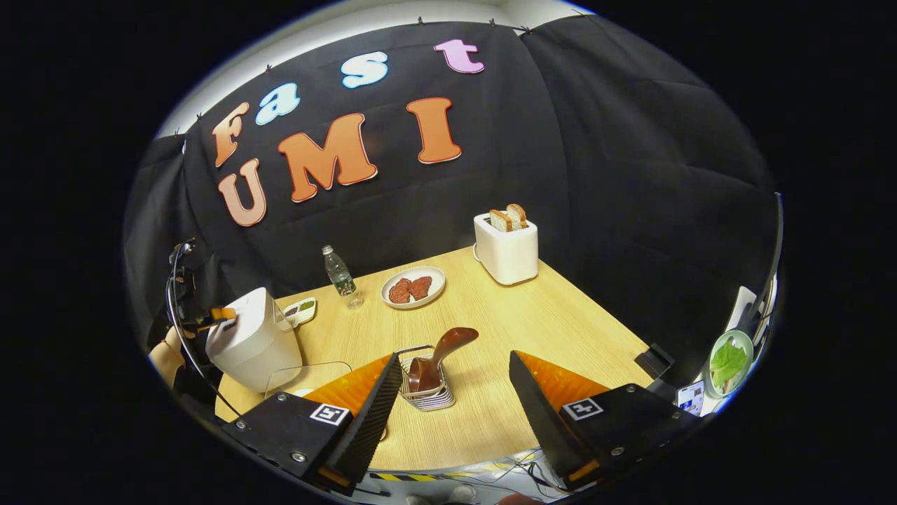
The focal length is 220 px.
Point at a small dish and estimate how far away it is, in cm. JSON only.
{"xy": [412, 274], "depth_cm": 73.7}
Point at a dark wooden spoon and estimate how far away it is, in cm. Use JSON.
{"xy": [425, 377], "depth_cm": 28.7}
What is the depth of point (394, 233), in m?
0.84
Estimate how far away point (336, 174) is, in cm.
69.6
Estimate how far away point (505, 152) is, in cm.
76.9
